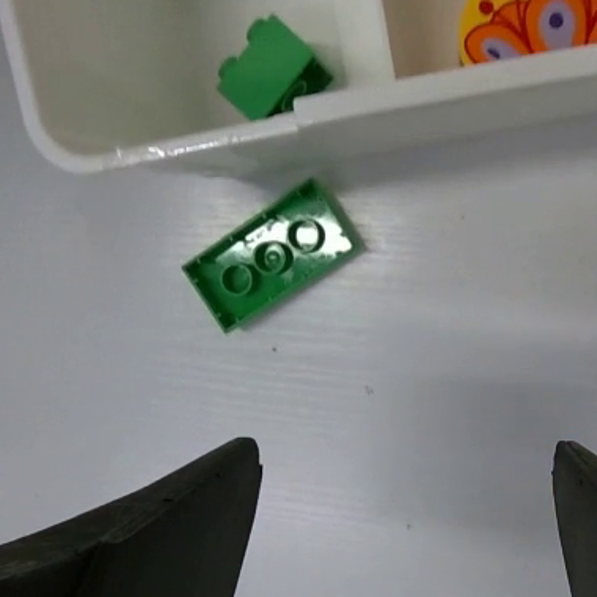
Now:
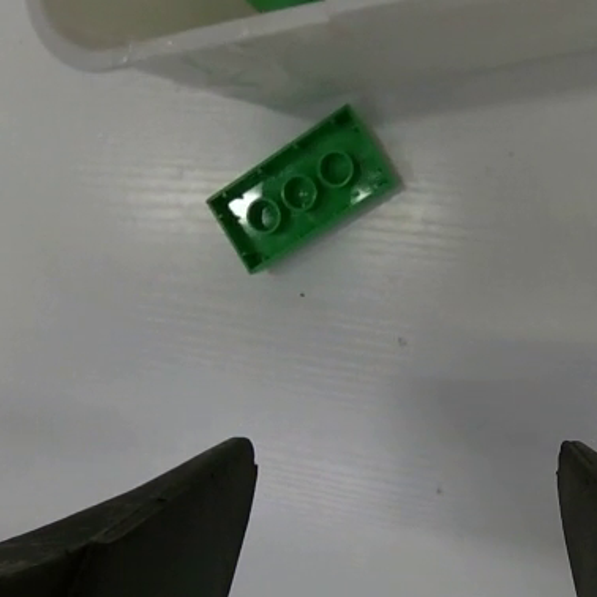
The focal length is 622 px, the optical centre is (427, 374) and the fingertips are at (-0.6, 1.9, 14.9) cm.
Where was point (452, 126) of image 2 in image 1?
[408, 193]
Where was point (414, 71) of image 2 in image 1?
[372, 149]
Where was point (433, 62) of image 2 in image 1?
[388, 143]
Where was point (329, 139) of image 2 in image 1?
[295, 208]
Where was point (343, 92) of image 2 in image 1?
[306, 167]
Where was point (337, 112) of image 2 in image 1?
[302, 185]
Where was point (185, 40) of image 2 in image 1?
[170, 147]
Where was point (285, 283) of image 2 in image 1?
[258, 339]
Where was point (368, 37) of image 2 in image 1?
[332, 138]
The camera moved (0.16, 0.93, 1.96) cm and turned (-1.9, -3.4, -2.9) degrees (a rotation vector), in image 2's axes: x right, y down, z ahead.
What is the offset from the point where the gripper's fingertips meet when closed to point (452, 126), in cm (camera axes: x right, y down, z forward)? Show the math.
Match in image 1: (408, 193)
Lens distortion: small
With the camera's turn undone = (408, 193) rotated by (1.9, 3.4, 2.9) degrees = (455, 171)
Shift in y = 171 − 126 = 45 px
Pixels from centre = 171 − 374 = -203 px
Depth = (focal length × move down − pixels from centre × move ahead) / shift = (622 × 0.93 − (-203) × 1.96) / 45 = (578.46 − (-397.88)) / 45 = 976.34 / 45 = 21.7 cm
Right of the camera = (x − centre x) × depth / focal length = (452 − 427) × 21.7 / 622 = 0.9 cm
Down from the camera = (y − centre y) × depth / focal length = (126 − 374) × 21.7 / 622 = -8.7 cm
From the fingertips = (right, down, depth) − fingertips = (0.9, -8.7, 21.7) − (-0.6, 1.9, 14.9) = (1.5, -10.6, 6.8) cm
Would closing now pinch that exact spot? no
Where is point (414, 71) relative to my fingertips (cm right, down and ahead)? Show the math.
Match in image 1: (372, 149)
Lens distortion: small
With the camera's turn undone = (372, 149) rotated by (1.9, 3.4, 2.9) degrees = (421, 124)
Shift in y = 124 − 71 = 53 px
Pixels from centre = 124 − 374 = -250 px
Depth = (focal length × move down − pixels from centre × move ahead) / shift = (622 × 0.93 − (-250) × 1.96) / 53 = (578.46 − (-490)) / 53 = 1068.46 / 53 = 20.2 cm
Right of the camera = (x − centre x) × depth / focal length = (414 − 427) × 20.2 / 622 = -0.4 cm
Down from the camera = (y − centre y) × depth / focal length = (71 − 374) × 20.2 / 622 = -9.8 cm
From the fingertips = (right, down, depth) − fingertips = (-0.4, -9.8, 20.2) − (-0.6, 1.9, 14.9) = (0.2, -11.7, 5.3) cm
Would closing now pinch that exact spot? no
